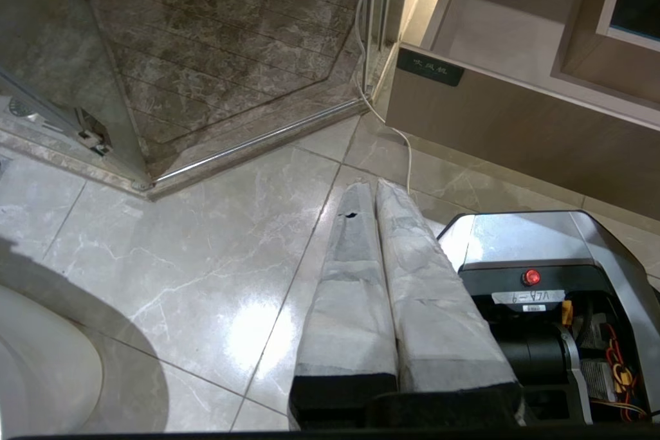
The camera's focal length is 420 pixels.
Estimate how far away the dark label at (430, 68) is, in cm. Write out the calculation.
Actual span ≈ 9.6 cm
Endpoints: (397, 57), (460, 78)
Span in pixels = √((460 - 397)² + (78 - 57)²) = 66 px
Distance from the camera = focal length · actual span / span in pixels = 420 · 9.6 / 66 = 61.1 cm
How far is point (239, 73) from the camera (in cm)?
103.8
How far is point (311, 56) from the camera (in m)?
1.06
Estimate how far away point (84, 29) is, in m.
1.00
